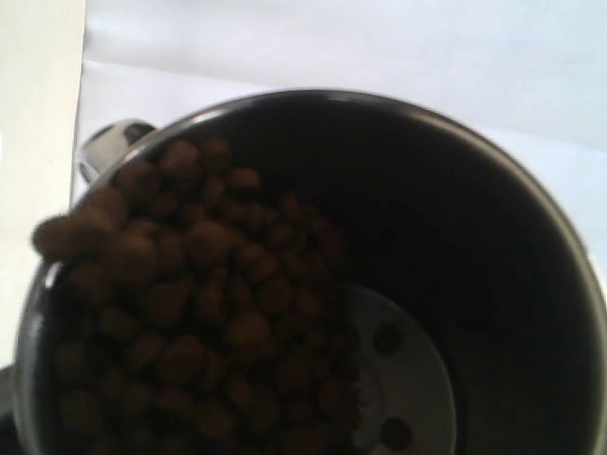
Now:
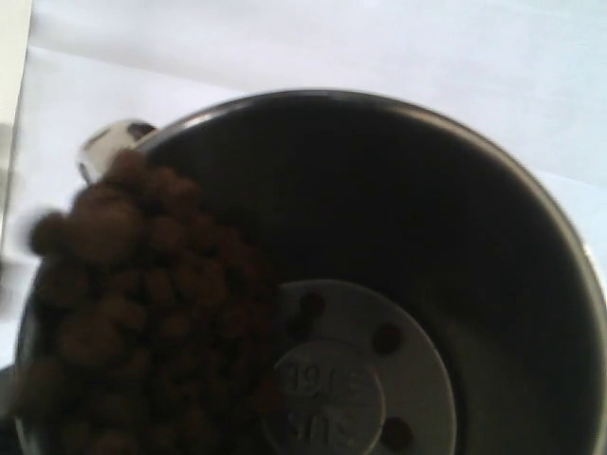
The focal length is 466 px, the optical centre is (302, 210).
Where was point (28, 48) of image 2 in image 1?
[83, 63]
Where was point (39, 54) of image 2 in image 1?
[93, 67]
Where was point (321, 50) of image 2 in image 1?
[358, 42]
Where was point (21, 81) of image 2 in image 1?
[78, 94]
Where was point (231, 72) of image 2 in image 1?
[271, 71]
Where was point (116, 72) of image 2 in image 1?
[163, 79]
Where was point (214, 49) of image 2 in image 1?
[254, 50]
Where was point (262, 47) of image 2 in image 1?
[299, 44]
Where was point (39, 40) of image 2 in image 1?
[92, 54]
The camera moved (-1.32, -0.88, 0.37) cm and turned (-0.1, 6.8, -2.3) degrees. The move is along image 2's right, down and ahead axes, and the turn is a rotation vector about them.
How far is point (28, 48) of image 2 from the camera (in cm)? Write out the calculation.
In image 1: (83, 63)
Lens distortion: small
With the camera's turn undone = (83, 63) rotated by (0.1, -6.8, 2.3) degrees = (18, 42)
Shift in x = 18 - 28 = -10 px
Pixels from centre = 18 - 302 = -284 px
Depth = (focal length * move right - pixels from centre * move ahead) / shift = (466 * (-1.32) - (-284) * 0.37) / (-10) = (-615.12 - (-105.08)) / (-10) = -510.04 / (-10) = 51.0 cm
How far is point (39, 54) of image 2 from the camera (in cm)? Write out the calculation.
In image 1: (93, 67)
Lens distortion: small
With the camera's turn undone = (93, 67) rotated by (0.1, -6.8, 2.3) degrees = (29, 47)
Shift in x = 29 - 39 = -10 px
Pixels from centre = 29 - 302 = -273 px
Depth = (focal length * move right - pixels from centre * move ahead) / shift = (466 * (-1.32) - (-273) * 0.37) / (-10) = (-615.12 - (-101.01)) / (-10) = -514.11 / (-10) = 51.4 cm
